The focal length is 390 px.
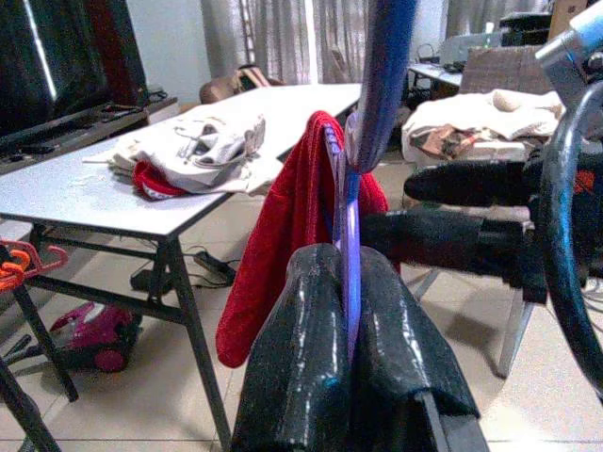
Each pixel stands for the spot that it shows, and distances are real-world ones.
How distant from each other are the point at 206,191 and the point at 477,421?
0.73 metres

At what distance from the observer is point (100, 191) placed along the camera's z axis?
81.7cm

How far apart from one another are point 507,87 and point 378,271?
4.481 ft

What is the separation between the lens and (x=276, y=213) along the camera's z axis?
0.18 meters

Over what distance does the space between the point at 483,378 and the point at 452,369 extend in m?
1.22

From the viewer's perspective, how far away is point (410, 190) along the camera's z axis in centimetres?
23.5

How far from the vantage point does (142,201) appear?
752 mm

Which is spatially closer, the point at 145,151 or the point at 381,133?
the point at 381,133

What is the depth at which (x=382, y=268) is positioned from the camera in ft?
0.25

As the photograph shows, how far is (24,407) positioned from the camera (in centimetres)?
59.6

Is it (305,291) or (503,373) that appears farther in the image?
(503,373)

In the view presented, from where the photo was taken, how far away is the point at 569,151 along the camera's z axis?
86mm

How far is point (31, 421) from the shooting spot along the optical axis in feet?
2.00

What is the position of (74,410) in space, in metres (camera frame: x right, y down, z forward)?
(-0.667, 0.542, 1.114)

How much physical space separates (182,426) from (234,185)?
70.9 centimetres

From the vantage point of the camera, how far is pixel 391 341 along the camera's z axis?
6.0cm

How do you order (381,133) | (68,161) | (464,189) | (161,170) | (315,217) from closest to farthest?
(381,133) < (315,217) < (464,189) < (161,170) < (68,161)

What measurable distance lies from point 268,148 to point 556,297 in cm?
95.6

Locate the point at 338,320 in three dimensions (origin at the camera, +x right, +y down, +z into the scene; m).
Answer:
(0.006, 0.016, 0.064)

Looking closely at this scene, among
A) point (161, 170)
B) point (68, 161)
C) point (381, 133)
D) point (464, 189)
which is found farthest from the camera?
point (68, 161)

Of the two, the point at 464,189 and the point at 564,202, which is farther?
the point at 464,189

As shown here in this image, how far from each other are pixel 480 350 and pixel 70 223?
1.15m

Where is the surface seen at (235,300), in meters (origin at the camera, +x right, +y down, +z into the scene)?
(-0.038, 0.042, 0.211)
